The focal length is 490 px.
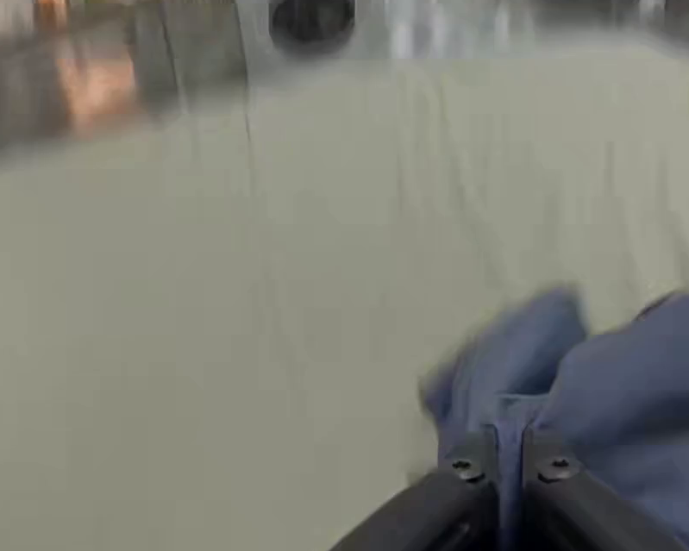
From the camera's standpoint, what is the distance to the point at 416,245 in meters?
0.503

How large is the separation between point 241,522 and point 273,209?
1.206ft

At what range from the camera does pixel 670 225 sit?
1.498 ft

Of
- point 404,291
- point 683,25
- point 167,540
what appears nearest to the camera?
point 167,540

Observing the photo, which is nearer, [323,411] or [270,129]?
[323,411]

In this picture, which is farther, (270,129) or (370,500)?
(270,129)

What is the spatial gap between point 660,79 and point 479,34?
8.642 ft

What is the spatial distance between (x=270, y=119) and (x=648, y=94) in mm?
681

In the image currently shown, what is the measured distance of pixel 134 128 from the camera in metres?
0.871

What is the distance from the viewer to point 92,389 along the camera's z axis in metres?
0.423

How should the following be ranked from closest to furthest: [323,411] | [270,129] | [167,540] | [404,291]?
[167,540]
[323,411]
[404,291]
[270,129]

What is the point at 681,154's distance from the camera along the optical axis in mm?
560

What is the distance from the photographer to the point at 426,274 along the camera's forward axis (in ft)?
1.532

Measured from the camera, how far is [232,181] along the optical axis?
656mm

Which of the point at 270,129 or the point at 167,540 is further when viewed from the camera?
the point at 270,129

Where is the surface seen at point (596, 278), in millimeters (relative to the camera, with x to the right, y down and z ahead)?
(238, 7, 423)

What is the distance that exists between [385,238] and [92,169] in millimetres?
550

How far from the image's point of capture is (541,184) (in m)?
0.549

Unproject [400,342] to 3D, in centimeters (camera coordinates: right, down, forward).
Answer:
(4.6, 5.7, 41.3)

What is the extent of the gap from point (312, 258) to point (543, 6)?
4.210m

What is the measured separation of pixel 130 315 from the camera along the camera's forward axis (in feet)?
1.604

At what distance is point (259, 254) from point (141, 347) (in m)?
0.158

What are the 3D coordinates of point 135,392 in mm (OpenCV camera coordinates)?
(-190, 103, 415)
